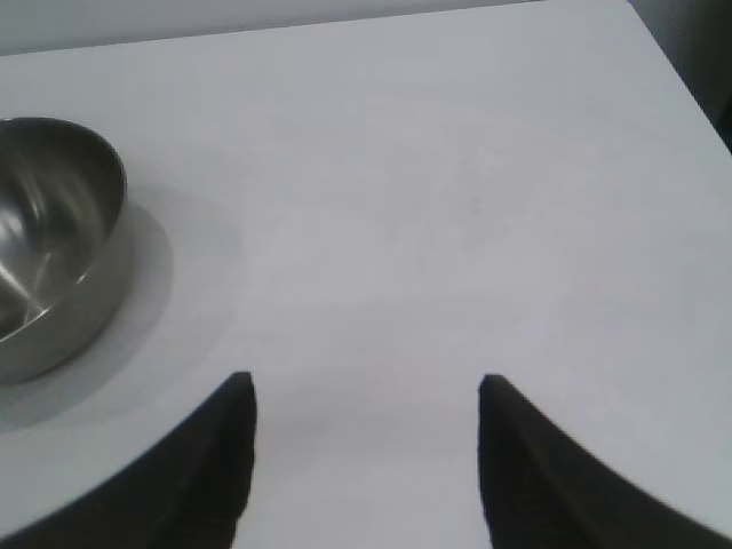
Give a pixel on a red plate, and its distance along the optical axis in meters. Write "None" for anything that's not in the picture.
None
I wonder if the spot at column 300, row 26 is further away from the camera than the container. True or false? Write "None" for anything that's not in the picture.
True.
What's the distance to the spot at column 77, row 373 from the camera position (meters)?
0.380
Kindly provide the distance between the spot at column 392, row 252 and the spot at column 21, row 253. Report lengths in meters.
0.276
